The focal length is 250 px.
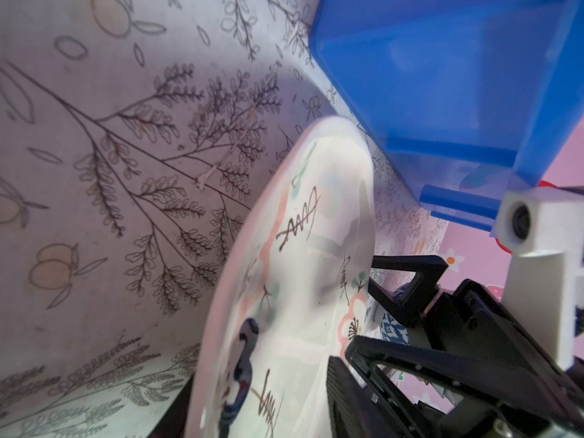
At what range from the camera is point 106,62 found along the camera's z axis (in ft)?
0.216

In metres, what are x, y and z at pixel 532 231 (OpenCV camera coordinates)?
(0.124, 0.006, 0.137)

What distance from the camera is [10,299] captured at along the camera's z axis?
60 millimetres

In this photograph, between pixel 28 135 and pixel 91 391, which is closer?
pixel 28 135

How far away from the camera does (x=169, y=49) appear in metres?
0.077

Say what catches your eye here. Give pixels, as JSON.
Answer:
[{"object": "plate", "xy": [294, 303]}]

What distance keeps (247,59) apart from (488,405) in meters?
0.172

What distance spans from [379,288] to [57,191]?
22.8 cm

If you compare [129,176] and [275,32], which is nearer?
[129,176]

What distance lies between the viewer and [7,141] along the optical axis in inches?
2.14

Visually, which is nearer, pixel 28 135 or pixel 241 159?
pixel 28 135

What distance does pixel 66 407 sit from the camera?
0.077 m

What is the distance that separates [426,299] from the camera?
222mm

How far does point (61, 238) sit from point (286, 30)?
0.373ft

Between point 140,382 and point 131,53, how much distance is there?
11.4 centimetres

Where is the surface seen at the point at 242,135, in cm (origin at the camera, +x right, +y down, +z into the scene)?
(-2.2, -3.4, 10.6)

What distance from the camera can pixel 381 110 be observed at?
14.9cm

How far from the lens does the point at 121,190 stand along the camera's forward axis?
75mm
